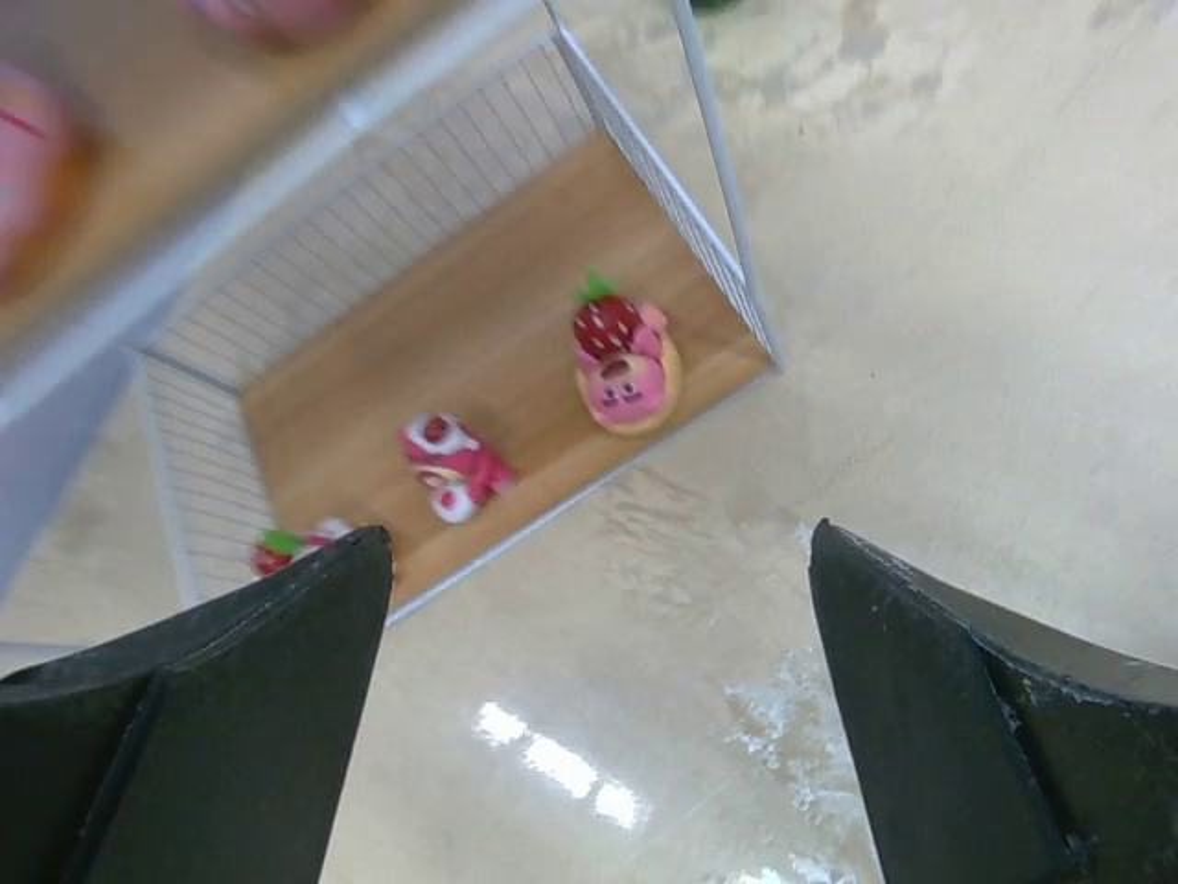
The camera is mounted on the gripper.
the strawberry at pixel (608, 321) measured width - 28 mm
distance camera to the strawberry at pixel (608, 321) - 333 mm
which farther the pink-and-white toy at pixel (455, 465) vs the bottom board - the bottom board
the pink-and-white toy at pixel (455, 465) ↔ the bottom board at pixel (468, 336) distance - 106 mm
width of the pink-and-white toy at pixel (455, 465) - 33 mm
